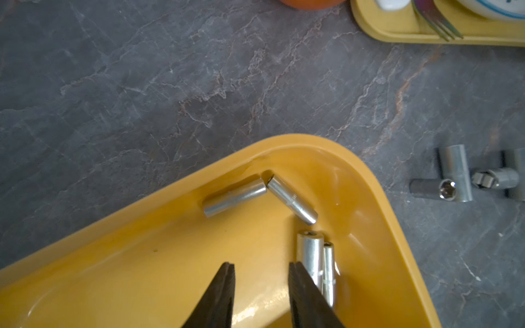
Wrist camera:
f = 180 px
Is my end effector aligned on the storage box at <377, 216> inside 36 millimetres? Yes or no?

No

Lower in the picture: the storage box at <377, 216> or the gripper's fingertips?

The gripper's fingertips

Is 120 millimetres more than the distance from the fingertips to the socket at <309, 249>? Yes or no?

Yes

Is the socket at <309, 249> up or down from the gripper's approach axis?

Down

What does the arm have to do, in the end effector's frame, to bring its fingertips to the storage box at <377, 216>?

Right: 61 millimetres, then up: 23 millimetres, then forward: 12 millimetres

